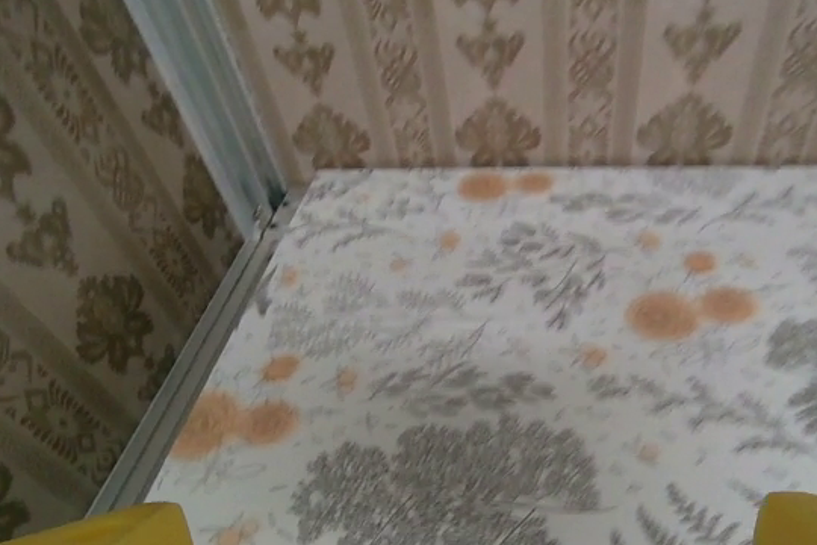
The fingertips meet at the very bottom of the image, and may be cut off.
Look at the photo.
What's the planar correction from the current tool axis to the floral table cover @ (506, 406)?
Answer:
Right by 2.4 centimetres, then down by 12.1 centimetres.
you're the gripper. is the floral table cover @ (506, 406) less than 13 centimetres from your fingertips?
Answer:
No.
